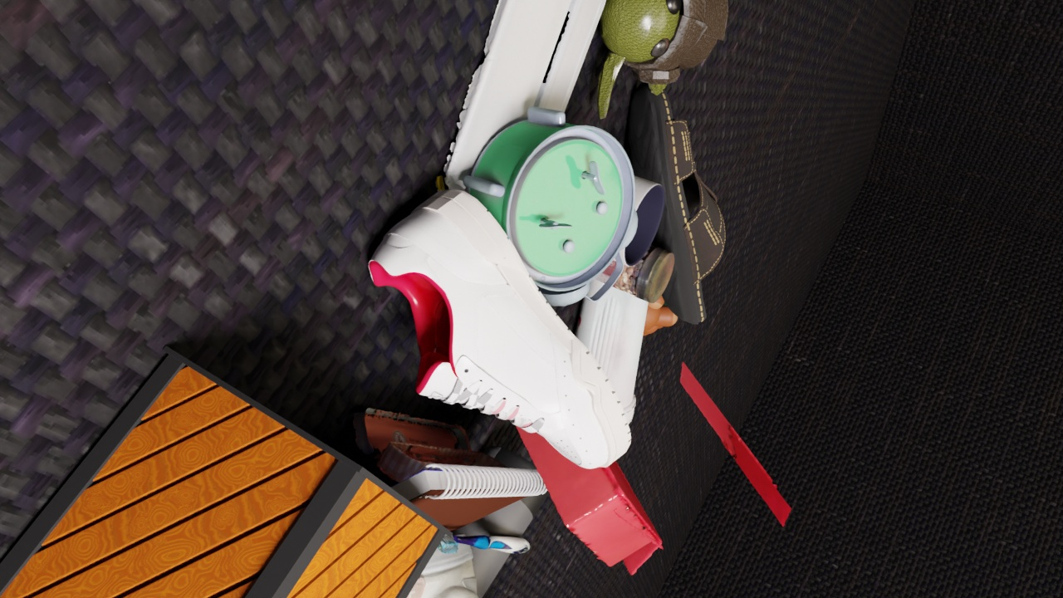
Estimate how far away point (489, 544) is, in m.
0.681
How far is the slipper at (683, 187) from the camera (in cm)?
80.9
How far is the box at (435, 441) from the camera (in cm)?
63.9
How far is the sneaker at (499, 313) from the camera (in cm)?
54.0
